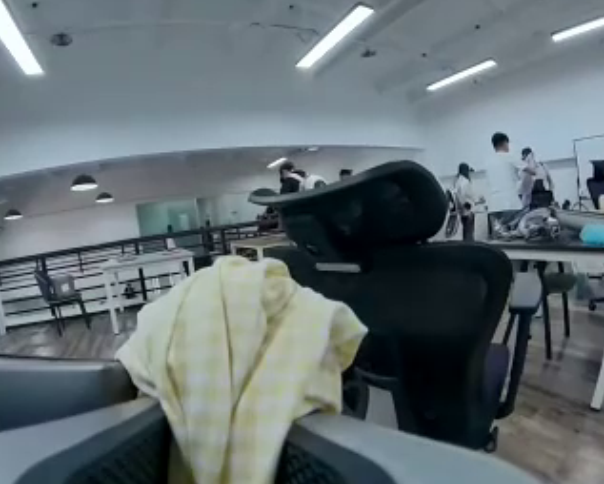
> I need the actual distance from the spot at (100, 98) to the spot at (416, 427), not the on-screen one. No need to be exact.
4485mm
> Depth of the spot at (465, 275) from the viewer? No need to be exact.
438mm
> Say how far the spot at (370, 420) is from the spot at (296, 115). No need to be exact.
4711mm
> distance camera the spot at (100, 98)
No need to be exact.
3026mm
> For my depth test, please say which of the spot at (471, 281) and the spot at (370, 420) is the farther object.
The spot at (370, 420)
